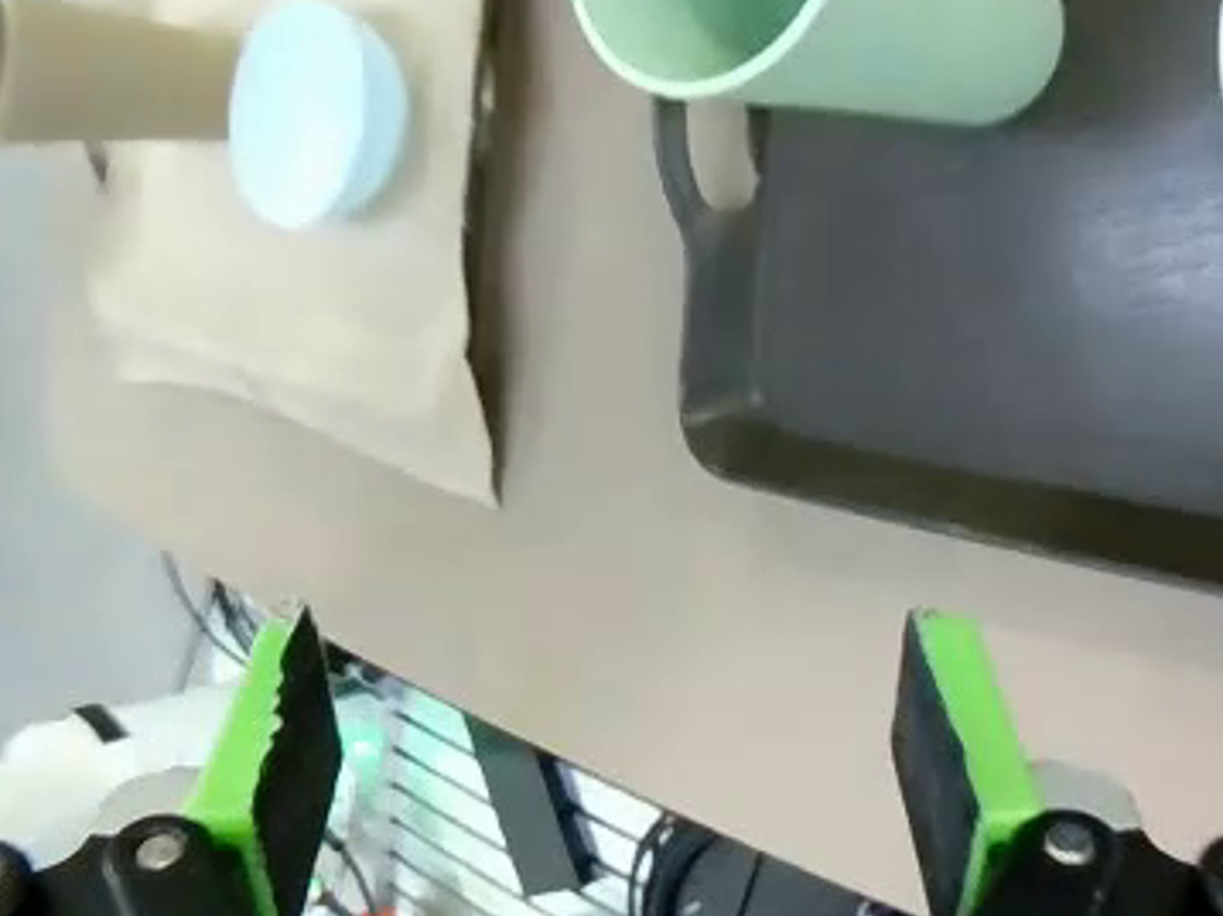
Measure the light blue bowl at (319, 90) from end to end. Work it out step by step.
Real size ≈ 11.0 cm
Edges: (319, 1), (319, 223)
Size in pixels = 223 - 1 = 222 px
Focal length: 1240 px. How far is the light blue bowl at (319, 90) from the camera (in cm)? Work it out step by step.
Depth = focal length × real size / size in pixels = 1240 × 11.0 / 222 = 61.4 cm
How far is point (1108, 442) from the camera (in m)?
0.39
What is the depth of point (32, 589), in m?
3.27
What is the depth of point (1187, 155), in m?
0.36
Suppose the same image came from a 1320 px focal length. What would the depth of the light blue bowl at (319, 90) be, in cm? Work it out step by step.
Depth = focal length × real size / size in pixels = 1320 × 11.0 / 222 = 65.4 cm
